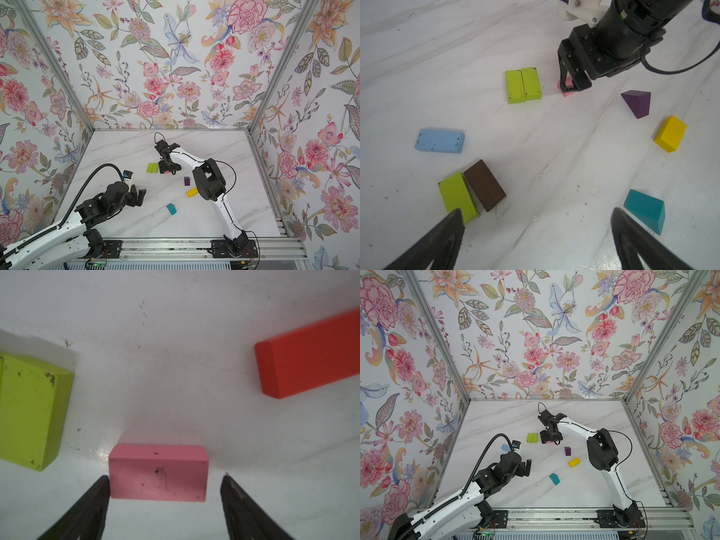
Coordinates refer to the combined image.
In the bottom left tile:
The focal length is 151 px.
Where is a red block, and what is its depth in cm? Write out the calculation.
Position in the image: (323, 351)
Edge pixels: (316, 321), (335, 381)
Span in the image = sqrt((335 - 316)^2 + (381 - 321)^2) = 63 px
Actual span ≈ 3.1 cm
Distance from the camera = focal length * actual span / span in the image = 151 * 3.1 / 63 = 7.4 cm
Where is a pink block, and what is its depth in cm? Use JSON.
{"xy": [158, 473], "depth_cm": 8.8}
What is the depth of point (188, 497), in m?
0.090
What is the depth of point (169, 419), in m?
0.099
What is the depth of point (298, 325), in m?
0.086
